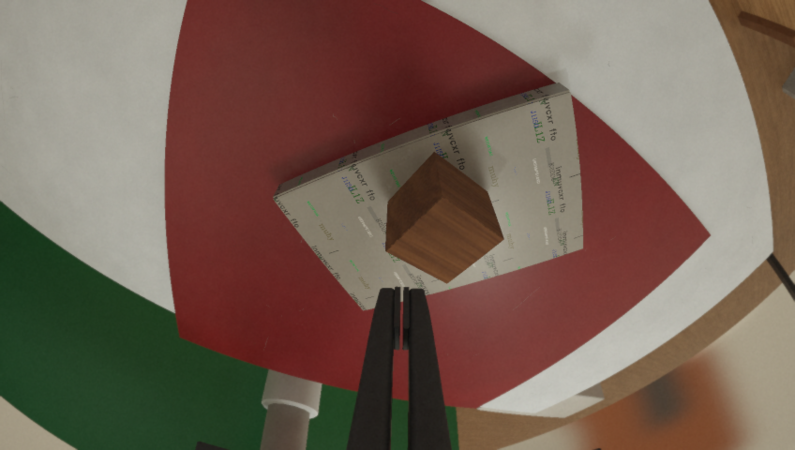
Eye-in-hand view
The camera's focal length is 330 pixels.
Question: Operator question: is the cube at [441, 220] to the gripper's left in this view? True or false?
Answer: false

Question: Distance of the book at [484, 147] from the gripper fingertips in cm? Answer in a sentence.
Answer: Right now, the book at [484, 147] is 8.9 cm from the gripper tips.

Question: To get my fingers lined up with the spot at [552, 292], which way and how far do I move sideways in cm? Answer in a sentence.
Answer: With respect to the gripper tips, the lateral displacement of the spot at [552, 292] is 13.4 cm right.

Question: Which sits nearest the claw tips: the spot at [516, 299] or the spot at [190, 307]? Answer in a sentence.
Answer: In the comparison of the spot at [516, 299] and the spot at [190, 307], the gripper's nearest is the spot at [516, 299].

